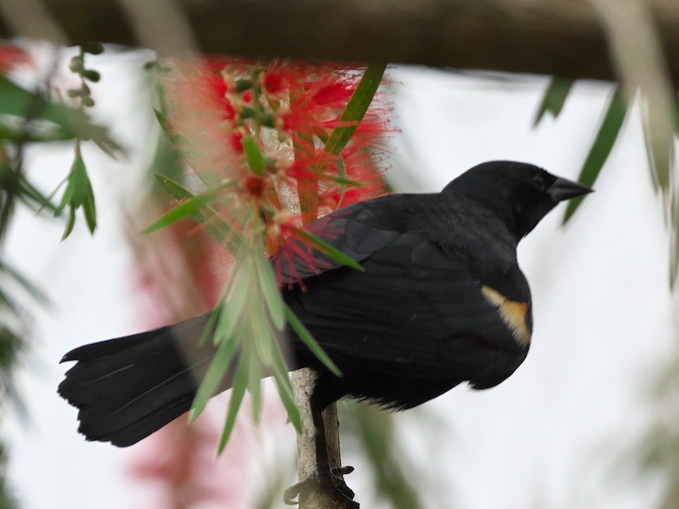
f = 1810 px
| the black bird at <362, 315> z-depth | 680 millimetres. |
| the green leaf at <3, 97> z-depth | 617 millimetres. |
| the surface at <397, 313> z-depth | 693 millimetres. |
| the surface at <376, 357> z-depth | 679 millimetres. |
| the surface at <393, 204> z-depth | 721 millimetres. |
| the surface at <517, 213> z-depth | 812 millimetres. |
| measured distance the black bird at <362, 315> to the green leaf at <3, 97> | 155 millimetres. |
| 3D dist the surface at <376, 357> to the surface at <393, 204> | 74 millimetres. |
